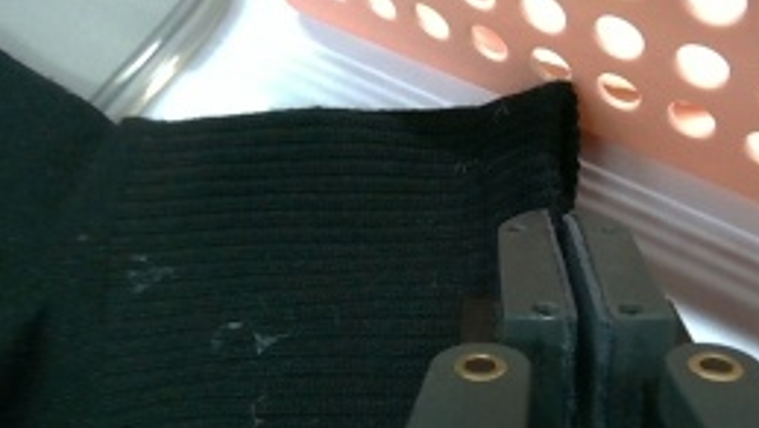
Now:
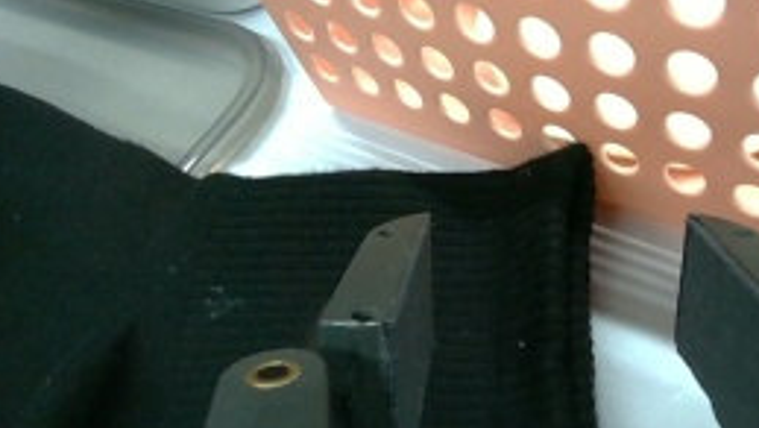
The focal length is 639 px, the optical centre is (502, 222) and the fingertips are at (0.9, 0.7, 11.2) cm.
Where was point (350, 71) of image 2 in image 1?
out of view
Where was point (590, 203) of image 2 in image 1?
[578, 145]
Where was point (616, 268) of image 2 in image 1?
[605, 212]
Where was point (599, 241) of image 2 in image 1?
[587, 181]
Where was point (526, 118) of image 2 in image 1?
[513, 39]
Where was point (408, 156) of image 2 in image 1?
[381, 73]
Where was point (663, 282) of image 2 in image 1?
[654, 230]
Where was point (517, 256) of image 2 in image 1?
[500, 207]
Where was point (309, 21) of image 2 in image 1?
out of view
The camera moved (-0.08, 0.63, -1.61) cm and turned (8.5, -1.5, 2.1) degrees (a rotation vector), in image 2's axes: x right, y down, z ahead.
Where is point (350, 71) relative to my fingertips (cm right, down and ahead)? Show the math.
Match in image 1: out of view, so can't triangulate
Depth by eye ≈ 17.2 cm
Right of the camera = (x − centre x) × depth / focal length = (350 − 502) × 17.2 / 639 = -4.1 cm
Down from the camera = (y − centre y) × depth / focal length = (71 − 222) × 17.2 / 639 = -4.1 cm
Offset = (right, down, depth) − fingertips = (-4.1, -4.1, 17.2) − (0.9, 0.7, 11.2) = (-5.0, -4.8, 6.0) cm
Between the fingers? no
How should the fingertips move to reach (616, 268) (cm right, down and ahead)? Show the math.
Match in image 1: (605, 212)
Lens distortion: small
Corrected for the turn = (605, 212) rotated by (-8.5, 1.5, -2.1) degrees = (625, 303)
Shift in y = 303 − 268 = 35 px
Pixels from centre = 303 − 222 = 81 px
Depth = (focal length × move down − pixels from centre × move ahead) / shift = (639 × 0.63 − 81 × (-1.61)) / 35 = (402.57 − (-130.41)) / 35 = 532.98 / 35 = 15.2 cm
Right of the camera = (x − centre x) × depth / focal length = (616 − 502) × 15.2 / 639 = 2.7 cm
Down from the camera = (y − centre y) × depth / focal length = (268 − 222) × 15.2 / 639 = 1.1 cm
Offset = (right, down, depth) − fingertips = (2.7, 1.1, 15.2) − (0.9, 0.7, 11.2) = (1.8, 0.4, 4.0) cm
Between the fingers? no
